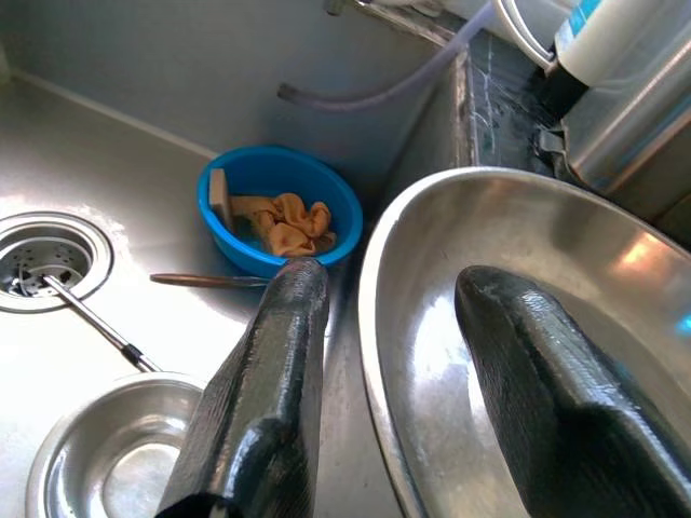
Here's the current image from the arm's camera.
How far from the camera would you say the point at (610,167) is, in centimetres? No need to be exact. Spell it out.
twenty-two centimetres
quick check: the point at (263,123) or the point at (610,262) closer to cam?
the point at (610,262)
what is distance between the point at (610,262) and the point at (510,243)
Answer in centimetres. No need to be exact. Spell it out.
five centimetres
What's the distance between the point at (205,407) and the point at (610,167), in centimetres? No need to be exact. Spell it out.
twenty-four centimetres
